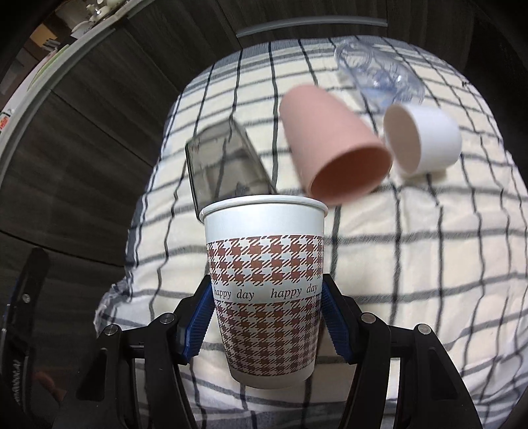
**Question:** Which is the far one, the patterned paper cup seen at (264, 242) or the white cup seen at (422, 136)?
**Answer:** white cup

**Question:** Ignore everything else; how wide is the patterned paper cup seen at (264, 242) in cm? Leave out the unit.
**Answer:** 5.3

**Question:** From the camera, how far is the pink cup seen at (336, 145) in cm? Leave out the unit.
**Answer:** 11.6

